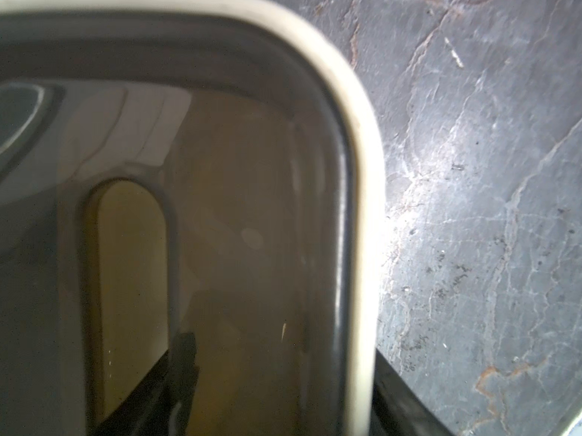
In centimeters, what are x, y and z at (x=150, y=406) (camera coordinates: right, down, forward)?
(-3.5, 4.3, 6.1)

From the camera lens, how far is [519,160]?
0.388 ft

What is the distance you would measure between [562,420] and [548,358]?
29 mm

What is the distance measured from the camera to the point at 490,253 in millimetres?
123

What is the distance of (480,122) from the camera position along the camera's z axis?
0.12m

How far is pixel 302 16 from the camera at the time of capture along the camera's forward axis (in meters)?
0.11

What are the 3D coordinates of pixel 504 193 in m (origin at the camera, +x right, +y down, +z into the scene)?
(0.094, -0.011, 0.120)

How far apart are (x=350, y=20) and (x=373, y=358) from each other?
0.13m

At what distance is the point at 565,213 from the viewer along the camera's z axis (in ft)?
0.40

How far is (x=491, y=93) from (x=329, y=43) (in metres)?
0.07

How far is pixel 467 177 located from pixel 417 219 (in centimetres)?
2.8

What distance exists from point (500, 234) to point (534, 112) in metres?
0.05

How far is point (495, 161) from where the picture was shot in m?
0.12

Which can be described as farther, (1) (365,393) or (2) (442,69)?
(2) (442,69)

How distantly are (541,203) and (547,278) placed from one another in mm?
32

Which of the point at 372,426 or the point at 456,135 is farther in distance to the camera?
the point at 456,135

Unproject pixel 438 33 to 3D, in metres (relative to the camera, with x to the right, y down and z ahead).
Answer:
(0.064, -0.075, 0.112)

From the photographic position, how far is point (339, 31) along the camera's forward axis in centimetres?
11.2

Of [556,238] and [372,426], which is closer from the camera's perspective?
[372,426]

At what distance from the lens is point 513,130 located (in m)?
0.12

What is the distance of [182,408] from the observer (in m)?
0.08
